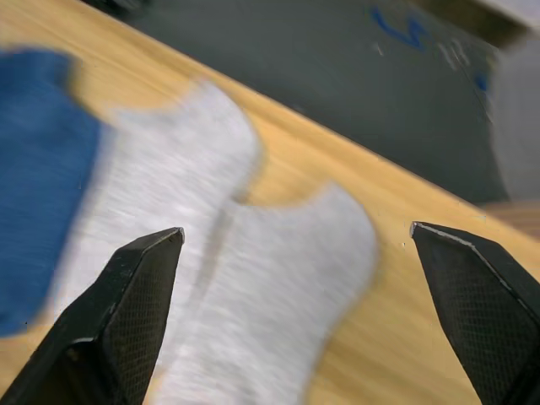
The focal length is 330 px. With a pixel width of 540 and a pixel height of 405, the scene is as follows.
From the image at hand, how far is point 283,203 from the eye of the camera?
205mm

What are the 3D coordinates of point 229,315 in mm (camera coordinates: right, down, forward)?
(-25, 67, 191)

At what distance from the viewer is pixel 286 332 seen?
190 mm

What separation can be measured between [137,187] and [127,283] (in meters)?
0.145

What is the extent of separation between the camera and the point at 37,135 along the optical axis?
19.4cm

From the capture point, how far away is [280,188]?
0.207m

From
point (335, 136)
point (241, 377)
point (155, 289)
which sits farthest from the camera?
point (335, 136)

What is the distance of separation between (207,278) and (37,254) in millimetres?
101

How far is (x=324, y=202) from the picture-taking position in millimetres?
202

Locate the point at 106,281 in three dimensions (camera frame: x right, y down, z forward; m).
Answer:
(-0.035, 0.017, 0.068)

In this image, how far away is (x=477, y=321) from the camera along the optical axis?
0.235 feet

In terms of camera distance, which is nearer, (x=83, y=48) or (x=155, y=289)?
(x=155, y=289)

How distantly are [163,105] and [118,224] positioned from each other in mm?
79

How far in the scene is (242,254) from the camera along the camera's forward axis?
0.651ft

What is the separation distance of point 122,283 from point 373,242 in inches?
6.32

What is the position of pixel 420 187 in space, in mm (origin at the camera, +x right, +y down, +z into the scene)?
(96, -8, 211)

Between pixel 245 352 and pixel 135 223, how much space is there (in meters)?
0.100

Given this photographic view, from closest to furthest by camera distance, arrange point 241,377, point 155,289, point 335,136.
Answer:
point 155,289 → point 241,377 → point 335,136

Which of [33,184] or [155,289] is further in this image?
[33,184]

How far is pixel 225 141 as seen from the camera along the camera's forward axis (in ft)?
0.675

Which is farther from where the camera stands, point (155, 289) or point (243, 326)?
point (243, 326)

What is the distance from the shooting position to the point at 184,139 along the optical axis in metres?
0.204
